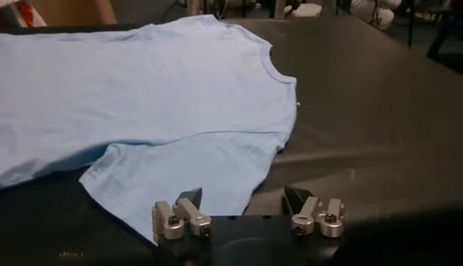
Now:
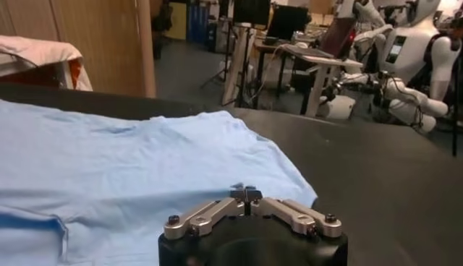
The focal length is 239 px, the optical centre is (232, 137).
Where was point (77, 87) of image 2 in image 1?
hidden
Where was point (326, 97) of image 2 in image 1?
[291, 7]
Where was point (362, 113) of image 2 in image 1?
[327, 17]
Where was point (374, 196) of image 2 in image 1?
[314, 64]
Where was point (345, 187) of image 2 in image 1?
[295, 61]
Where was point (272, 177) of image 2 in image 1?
[241, 63]
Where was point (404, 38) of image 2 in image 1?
out of view
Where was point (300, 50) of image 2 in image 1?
out of view
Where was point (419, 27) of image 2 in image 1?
out of view
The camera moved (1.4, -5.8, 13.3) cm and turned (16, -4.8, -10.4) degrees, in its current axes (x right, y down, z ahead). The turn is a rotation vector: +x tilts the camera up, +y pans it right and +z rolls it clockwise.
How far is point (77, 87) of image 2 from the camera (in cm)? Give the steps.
Same point in image 1: hidden, so can't triangulate
Depth: about 113.1 cm
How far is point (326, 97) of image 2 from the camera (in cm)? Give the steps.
Same point in image 1: (291, 7)
Lens distortion: small
Without the rotation = (291, 7) rotated by (-16, 4.8, 10.4) degrees = (321, 94)
Disparity in x = 321 - 326 = -5 px, too small to triangulate
Depth: about 183.1 cm
